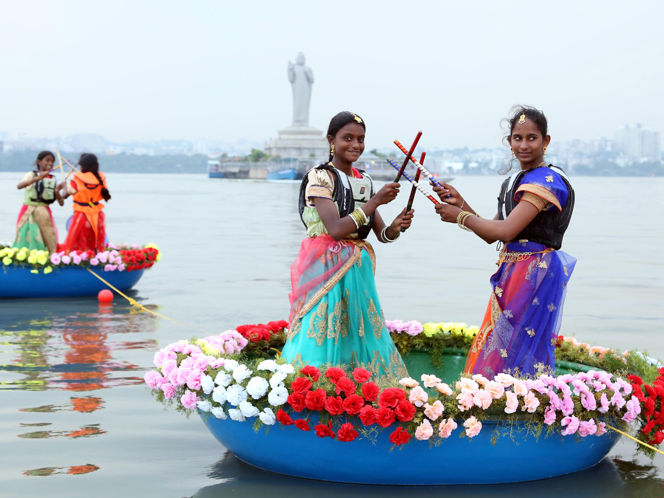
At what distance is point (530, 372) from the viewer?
12.8 ft

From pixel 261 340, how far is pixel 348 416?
146 centimetres

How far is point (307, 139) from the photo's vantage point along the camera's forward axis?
240ft

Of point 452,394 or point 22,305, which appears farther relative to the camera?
point 22,305

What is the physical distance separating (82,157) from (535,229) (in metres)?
7.08

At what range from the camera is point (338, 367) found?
3.86 m

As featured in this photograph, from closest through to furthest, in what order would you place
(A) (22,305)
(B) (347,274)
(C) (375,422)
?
(C) (375,422), (B) (347,274), (A) (22,305)

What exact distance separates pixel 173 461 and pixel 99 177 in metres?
6.21

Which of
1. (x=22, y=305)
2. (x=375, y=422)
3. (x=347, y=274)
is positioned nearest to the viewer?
(x=375, y=422)

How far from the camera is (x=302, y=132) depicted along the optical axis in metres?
73.1

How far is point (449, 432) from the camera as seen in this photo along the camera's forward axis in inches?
136

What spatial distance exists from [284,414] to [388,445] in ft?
1.60

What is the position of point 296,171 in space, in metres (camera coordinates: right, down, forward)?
(-3.15, -6.81, 70.50)

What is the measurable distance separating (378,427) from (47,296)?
6944mm

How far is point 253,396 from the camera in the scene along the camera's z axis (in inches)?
142

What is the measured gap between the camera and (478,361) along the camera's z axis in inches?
159

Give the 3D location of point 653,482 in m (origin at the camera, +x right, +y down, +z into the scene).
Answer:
(1.59, 1.16, 3.95)

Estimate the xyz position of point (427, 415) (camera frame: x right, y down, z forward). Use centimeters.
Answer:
(41, 72, 346)

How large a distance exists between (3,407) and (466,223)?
3.16m

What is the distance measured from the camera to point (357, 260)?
13.5 ft

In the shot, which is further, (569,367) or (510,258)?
(569,367)

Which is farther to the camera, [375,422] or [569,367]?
[569,367]

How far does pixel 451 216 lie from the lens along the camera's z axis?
3.92m
